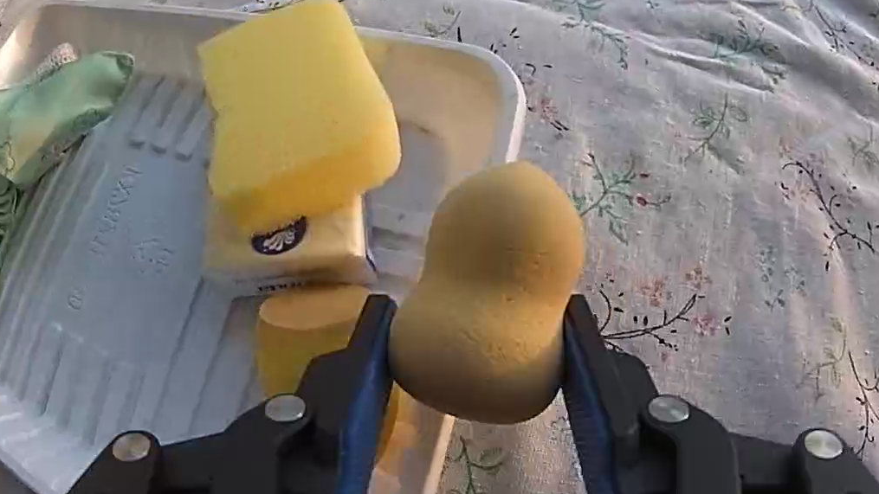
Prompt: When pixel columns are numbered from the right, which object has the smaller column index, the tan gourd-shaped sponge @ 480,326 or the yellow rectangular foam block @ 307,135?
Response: the tan gourd-shaped sponge

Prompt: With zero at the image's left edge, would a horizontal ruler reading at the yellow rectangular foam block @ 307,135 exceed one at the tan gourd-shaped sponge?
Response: no

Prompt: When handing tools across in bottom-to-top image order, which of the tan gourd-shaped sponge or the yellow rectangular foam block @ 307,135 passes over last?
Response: the yellow rectangular foam block

